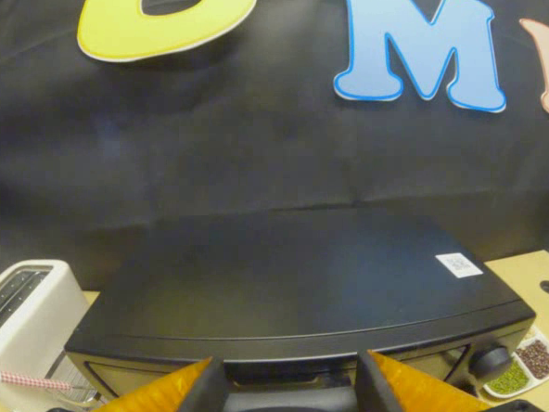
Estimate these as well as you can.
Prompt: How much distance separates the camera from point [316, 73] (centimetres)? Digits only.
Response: 39.9

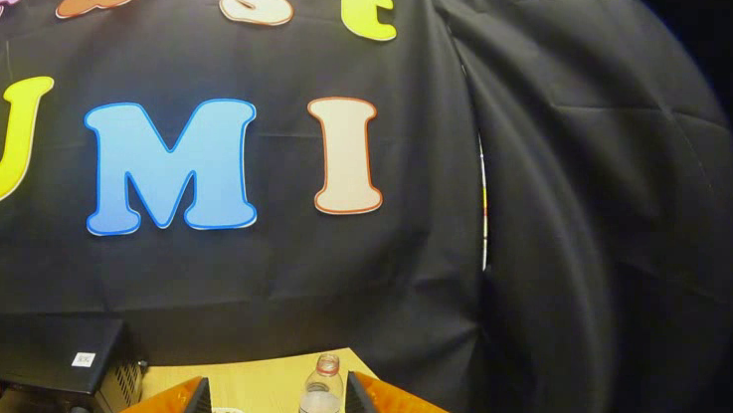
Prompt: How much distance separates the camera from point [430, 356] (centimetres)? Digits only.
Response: 74.5

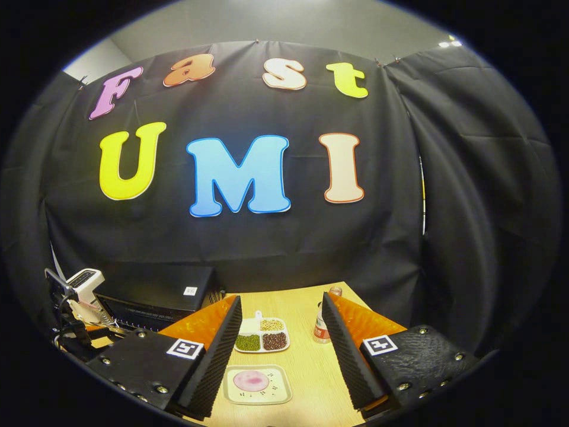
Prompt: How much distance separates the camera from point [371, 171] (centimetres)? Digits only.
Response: 63.8

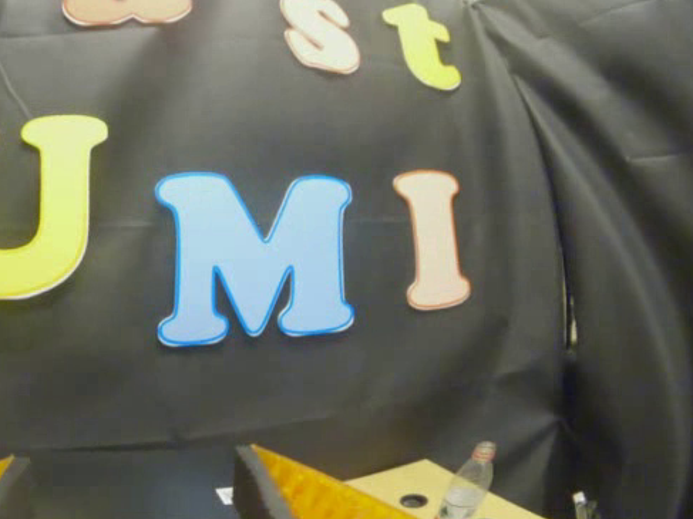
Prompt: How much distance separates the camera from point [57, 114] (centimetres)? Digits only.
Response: 61.4

